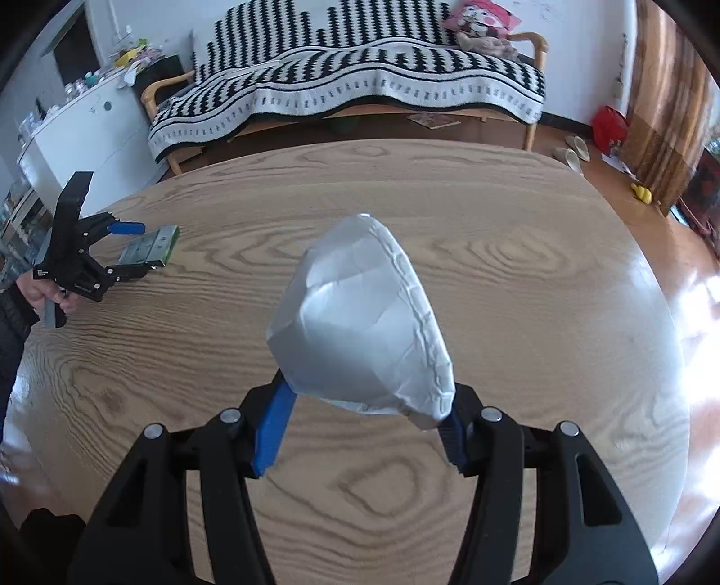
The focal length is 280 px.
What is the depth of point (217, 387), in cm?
17.5
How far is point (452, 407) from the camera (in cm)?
8.3
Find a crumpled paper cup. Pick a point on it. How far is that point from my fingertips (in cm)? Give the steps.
Where the fingertips would meet: pixel (363, 370), depth ≈ 12.9 cm
Crumpled paper cup: pixel (360, 315), depth ≈ 7.5 cm
Ahead = object depth - fingertip depth = 7.5 - 12.9 = -5.4 cm
Right of the fingertips ≈ -0.1 cm
Down from the fingertips ≈ -3.1 cm
Straight-line distance = sqrt(ahead^2 + right^2 + down^2) = sqrt((-5.4)^2 + (-0.1)^2 + (-3.1)^2) = 6.2 cm
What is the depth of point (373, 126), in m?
1.312
